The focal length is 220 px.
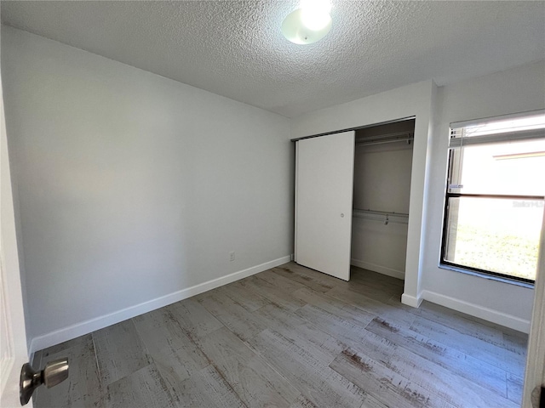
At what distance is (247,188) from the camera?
2938 mm

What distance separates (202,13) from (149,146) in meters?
1.25

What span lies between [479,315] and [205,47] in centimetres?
353

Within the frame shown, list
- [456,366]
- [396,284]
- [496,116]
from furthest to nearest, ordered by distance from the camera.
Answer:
1. [396,284]
2. [496,116]
3. [456,366]

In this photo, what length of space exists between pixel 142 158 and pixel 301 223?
2.33 meters

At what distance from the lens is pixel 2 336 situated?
0.46 m

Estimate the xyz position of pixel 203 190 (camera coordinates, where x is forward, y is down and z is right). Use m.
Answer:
(2.52, -0.15, -0.81)

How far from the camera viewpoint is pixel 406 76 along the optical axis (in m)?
2.08

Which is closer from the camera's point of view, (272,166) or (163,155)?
(163,155)

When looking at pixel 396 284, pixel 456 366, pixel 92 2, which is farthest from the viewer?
pixel 396 284

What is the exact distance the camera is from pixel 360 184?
344 centimetres

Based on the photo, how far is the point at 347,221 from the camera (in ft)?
9.44

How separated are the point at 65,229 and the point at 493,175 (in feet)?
12.8

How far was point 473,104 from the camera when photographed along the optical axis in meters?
2.12

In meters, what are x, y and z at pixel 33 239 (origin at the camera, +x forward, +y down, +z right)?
(1.64, 0.27, -1.81)

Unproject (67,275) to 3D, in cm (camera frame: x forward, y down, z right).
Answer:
(178, 59, -169)

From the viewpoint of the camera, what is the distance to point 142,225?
212 cm

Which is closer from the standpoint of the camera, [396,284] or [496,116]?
[496,116]

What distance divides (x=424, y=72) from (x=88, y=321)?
12.4 ft

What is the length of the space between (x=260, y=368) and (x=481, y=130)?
2946 millimetres

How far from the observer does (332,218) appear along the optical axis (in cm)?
304

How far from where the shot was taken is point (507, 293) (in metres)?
2.03

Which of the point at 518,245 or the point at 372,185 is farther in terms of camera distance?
the point at 372,185
